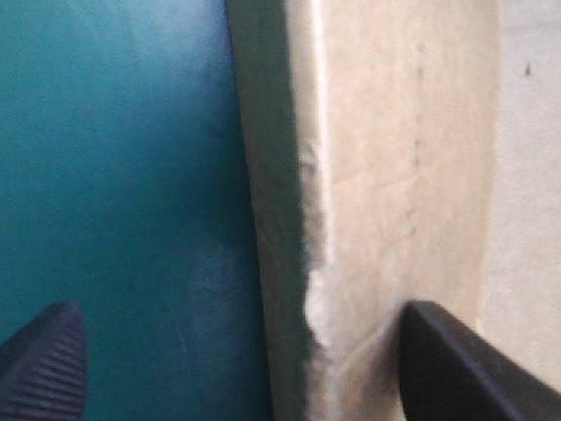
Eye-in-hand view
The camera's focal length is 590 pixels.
Q: The spot at pixel 391,354 closer than 0.072 m to the lens? Yes or no?
A: No
Q: Quick sanity check: the spot at pixel 79,303 more than 0.09 m out from the camera? Yes or no?
A: Yes
Q: What distance separates the spot at pixel 148,326 from the camera?
A: 0.202 m
